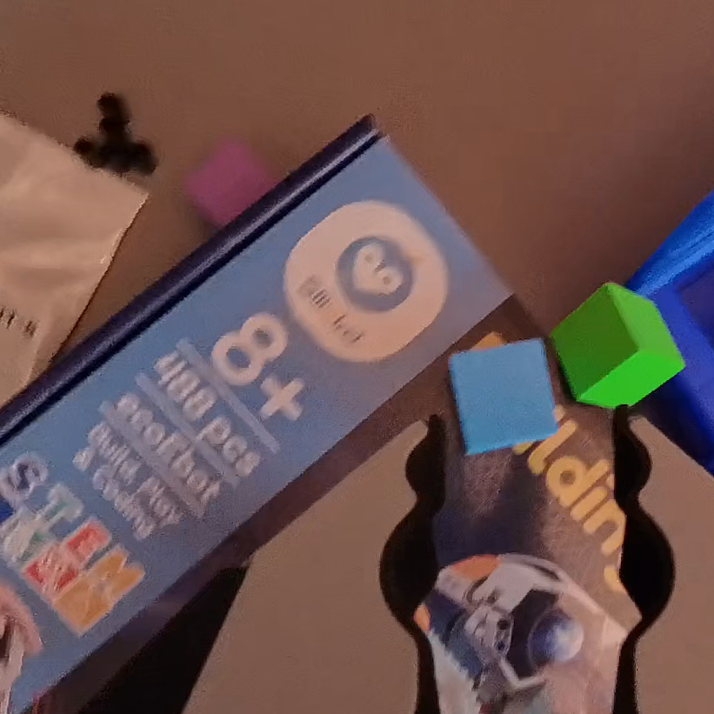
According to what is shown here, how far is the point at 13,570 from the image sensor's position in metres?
0.217

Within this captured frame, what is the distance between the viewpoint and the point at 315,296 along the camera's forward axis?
0.219m

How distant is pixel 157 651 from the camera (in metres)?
0.083

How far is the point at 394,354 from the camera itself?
8.42 inches

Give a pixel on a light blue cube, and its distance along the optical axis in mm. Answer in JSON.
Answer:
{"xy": [503, 396], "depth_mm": 183}

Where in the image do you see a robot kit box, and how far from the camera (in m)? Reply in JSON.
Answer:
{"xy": [165, 432], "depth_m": 0.218}

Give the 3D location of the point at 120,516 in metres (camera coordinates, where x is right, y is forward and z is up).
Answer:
(-0.064, 0.216, -0.047)

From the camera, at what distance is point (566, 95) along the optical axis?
279 millimetres

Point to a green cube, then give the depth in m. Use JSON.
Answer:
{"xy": [617, 346], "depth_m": 0.188}

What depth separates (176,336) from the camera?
0.222m

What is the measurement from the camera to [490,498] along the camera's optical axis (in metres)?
0.203

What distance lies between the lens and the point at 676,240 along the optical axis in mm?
183

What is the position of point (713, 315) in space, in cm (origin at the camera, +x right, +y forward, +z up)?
(13.9, 25.6, 1.8)
